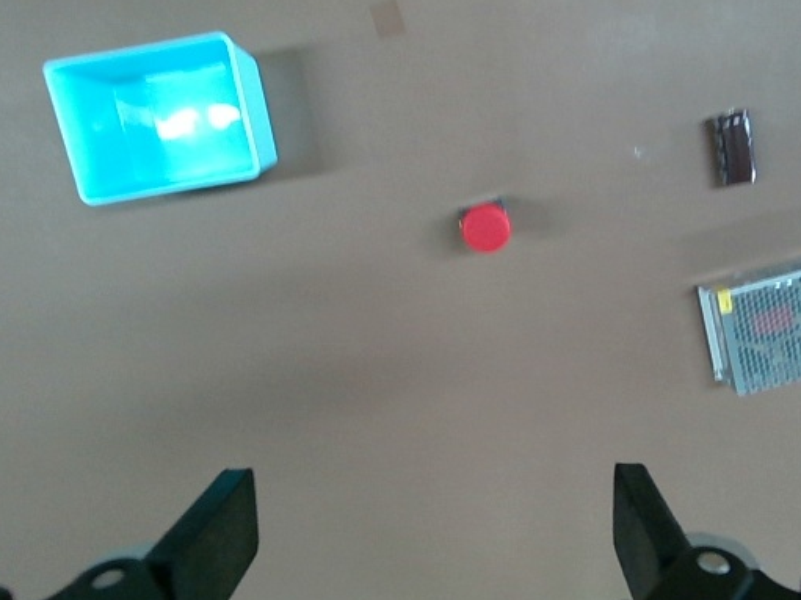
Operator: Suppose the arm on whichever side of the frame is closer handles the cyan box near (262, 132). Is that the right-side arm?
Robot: no
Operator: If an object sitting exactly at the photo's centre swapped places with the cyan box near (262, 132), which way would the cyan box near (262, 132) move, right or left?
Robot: right
